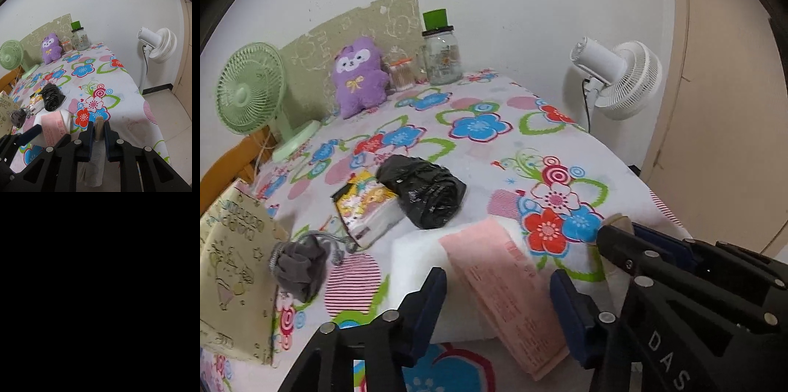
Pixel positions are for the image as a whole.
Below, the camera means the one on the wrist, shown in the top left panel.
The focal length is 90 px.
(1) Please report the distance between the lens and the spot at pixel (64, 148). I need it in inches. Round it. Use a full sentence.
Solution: Looking through the camera, the spot at pixel (64, 148) is about 3in away.
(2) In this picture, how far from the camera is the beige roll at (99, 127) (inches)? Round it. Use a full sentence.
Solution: The depth of the beige roll at (99, 127) is 4in.
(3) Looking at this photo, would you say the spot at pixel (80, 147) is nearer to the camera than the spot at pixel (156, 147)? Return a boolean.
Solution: True
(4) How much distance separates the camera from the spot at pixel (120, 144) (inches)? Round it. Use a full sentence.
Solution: Looking through the camera, the spot at pixel (120, 144) is about 3in away.
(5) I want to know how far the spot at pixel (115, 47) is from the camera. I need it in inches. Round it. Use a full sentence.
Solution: Looking through the camera, the spot at pixel (115, 47) is about 25in away.
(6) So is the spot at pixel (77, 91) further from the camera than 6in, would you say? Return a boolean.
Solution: True
